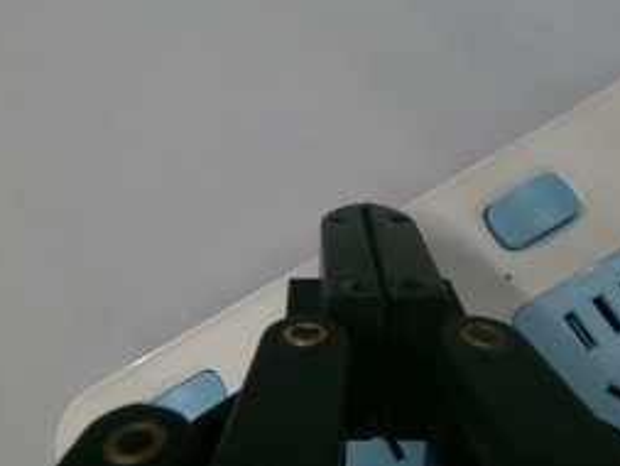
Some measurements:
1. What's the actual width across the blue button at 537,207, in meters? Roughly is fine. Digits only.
0.01
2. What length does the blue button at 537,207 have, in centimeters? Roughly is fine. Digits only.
2
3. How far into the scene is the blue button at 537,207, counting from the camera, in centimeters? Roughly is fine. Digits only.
11
